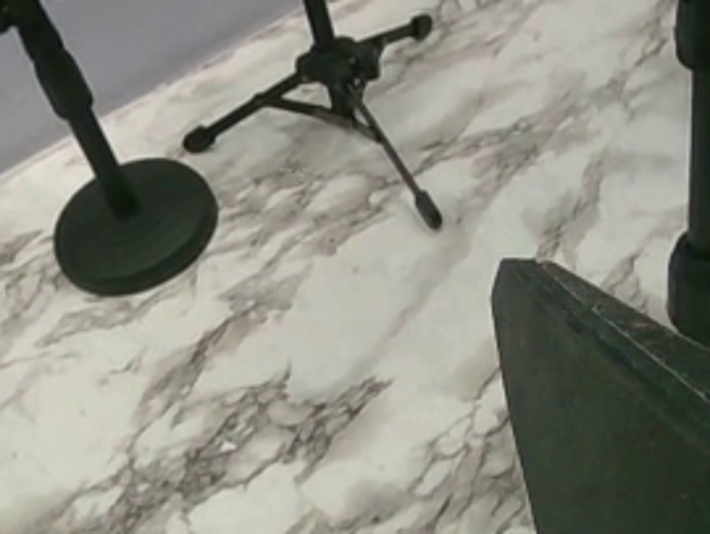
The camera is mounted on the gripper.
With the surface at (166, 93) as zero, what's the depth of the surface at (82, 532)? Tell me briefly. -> Estimated -229 millimeters.
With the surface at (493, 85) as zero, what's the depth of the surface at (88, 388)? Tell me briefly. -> Estimated -103 millimeters.
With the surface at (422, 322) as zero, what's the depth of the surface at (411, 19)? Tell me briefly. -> Estimated 155 millimeters.
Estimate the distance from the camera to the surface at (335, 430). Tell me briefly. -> About 544 millimeters.
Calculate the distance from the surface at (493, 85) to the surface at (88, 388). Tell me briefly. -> I'd say 328 millimeters.
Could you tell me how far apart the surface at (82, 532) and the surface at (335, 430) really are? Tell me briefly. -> Somewhere around 140 millimeters.
